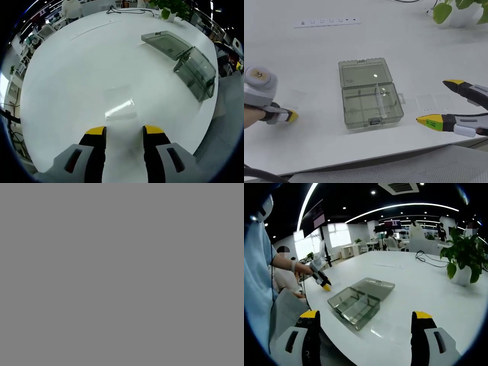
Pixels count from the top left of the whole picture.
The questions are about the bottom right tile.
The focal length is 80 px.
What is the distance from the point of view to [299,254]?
3189mm

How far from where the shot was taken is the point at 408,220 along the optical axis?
4054 millimetres

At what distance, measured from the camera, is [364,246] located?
347.6 cm

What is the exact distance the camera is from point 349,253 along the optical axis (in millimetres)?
4716

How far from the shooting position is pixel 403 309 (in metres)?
0.236

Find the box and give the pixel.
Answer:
[354, 305]

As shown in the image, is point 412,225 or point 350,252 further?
point 350,252

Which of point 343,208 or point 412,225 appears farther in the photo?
point 343,208

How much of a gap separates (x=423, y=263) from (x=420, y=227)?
5.719 ft

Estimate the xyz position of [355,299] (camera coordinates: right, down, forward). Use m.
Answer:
(-0.045, 0.095, 0.329)

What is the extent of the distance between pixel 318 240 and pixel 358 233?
2986 millimetres

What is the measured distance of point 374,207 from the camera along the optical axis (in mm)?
3090

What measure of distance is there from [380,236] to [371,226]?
2.158 meters

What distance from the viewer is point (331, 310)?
0.283 meters

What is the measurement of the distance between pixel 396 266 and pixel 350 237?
17.903 ft

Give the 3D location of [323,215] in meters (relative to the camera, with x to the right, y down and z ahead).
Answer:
(-0.457, -0.650, 0.589)

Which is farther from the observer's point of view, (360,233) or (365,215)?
(360,233)

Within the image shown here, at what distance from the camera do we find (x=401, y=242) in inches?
91.80
